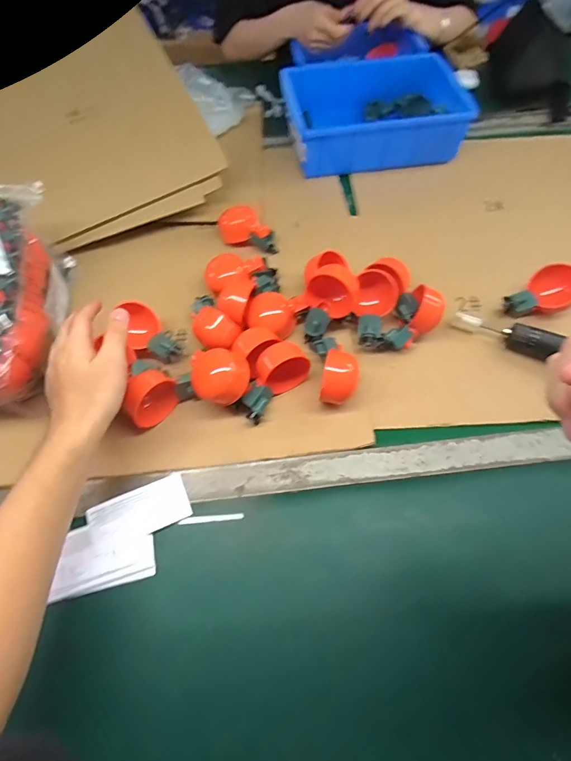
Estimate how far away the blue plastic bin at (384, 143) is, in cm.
73.5
